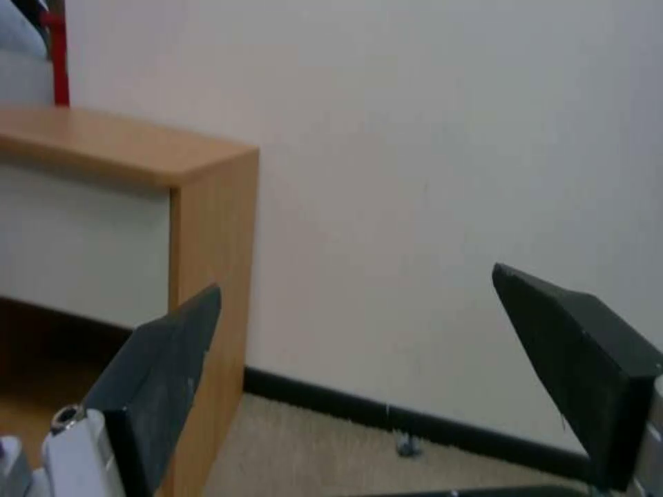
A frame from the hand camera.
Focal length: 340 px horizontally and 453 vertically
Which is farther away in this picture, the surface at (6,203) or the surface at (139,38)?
surface at (139,38)
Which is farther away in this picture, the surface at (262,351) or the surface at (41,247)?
surface at (262,351)
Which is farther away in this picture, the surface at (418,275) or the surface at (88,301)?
surface at (418,275)
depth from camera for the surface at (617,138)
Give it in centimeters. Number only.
65.6
